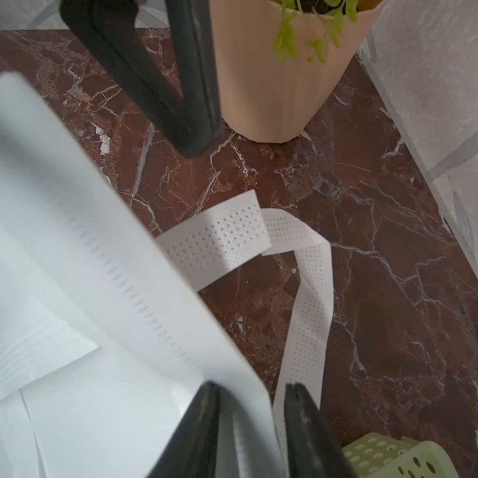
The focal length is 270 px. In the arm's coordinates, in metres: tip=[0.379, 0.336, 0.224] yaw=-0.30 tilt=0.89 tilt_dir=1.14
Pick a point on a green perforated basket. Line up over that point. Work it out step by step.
Green perforated basket: pixel (382, 457)
Going straight down, the gripper lands at: (252, 394)
Gap right in the image: about 0.137 m
Gap up in the image: about -0.056 m
Image right, in the arm's axes = (cos(yaw), sin(yaw)) = (cos(-0.30), sin(-0.30)) = (0.955, -0.296)
Image up, in the arm's axes = (-sin(yaw), cos(yaw)) = (0.296, 0.955)
Move = gap right * image right + gap up * image up = 0.137 * (0.955, -0.296) + (-0.056) * (0.296, 0.955) = (0.114, -0.094) m
Goal = tip + move = (0.379, 0.336) + (0.114, -0.094) = (0.493, 0.242) m
Length of the move = sqrt(0.114^2 + (-0.094)^2) = 0.148 m
Lined up before the move (within 0.02 m)? 0.148 >= 0.02, so no
